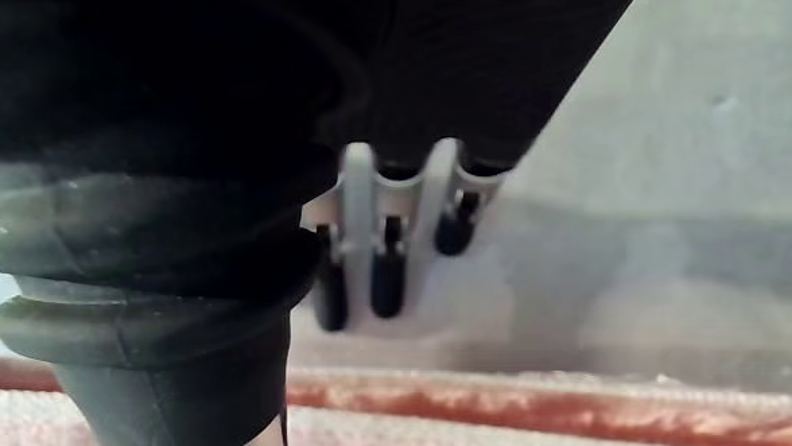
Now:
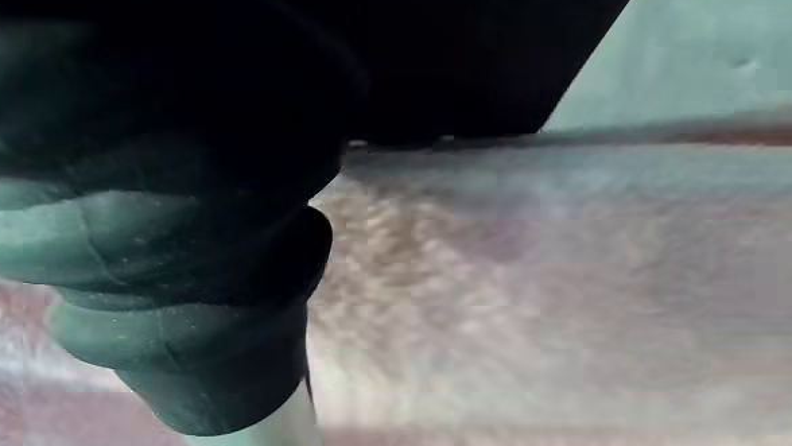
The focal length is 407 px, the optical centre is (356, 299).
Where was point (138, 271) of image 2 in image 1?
on the gripper
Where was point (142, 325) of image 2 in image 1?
moved
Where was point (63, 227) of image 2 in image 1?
moved
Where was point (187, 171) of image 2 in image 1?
on the gripper
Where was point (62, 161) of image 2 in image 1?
on the gripper
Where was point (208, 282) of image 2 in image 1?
on the gripper
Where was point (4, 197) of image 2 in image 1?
on the gripper
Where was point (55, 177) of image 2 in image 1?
on the gripper
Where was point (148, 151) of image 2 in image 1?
on the gripper
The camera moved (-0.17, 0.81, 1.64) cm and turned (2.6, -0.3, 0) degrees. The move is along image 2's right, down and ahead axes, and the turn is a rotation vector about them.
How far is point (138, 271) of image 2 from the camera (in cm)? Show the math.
Same point in image 1: it moves with the camera, so can't triangulate
Estimated depth ≈ 5.7 cm
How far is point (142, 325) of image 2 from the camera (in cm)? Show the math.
Same point in image 1: it moved, so can't triangulate
Estimated depth ≈ 6.0 cm
